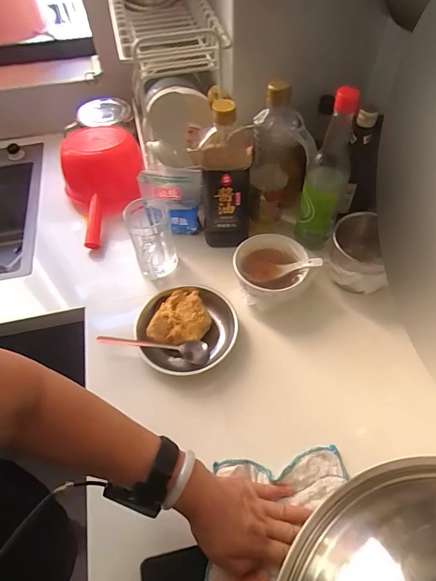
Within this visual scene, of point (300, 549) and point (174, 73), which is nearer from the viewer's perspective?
point (300, 549)

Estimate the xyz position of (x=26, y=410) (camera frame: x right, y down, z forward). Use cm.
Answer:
(-17.8, 11.1, 34.6)

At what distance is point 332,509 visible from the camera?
0.327 m

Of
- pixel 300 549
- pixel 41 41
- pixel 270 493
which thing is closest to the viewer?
pixel 300 549

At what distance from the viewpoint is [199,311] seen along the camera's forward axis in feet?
1.978

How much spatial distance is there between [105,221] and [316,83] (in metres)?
0.812

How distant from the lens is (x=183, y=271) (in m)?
0.705

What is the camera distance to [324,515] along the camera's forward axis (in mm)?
325

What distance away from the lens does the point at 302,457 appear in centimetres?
49.8

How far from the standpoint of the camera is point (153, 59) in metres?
0.650

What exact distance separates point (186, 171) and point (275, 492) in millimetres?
507

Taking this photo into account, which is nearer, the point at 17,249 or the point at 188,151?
the point at 188,151

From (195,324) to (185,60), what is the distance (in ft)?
1.460

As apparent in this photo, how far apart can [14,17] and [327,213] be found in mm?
757

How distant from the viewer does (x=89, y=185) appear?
75.7cm

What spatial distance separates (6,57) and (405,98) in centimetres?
101.8

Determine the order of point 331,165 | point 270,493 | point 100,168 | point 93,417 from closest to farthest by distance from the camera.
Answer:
point 93,417 < point 270,493 < point 331,165 < point 100,168

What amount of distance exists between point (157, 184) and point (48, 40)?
59.2 cm

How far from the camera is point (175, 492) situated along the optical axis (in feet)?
1.288

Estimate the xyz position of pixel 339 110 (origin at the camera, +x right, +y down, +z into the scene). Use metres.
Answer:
(0.174, -0.260, 0.537)

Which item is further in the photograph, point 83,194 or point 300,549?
point 83,194

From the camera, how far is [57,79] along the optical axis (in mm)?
956

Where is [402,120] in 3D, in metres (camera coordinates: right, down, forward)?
(0.403, -0.372, 0.814)
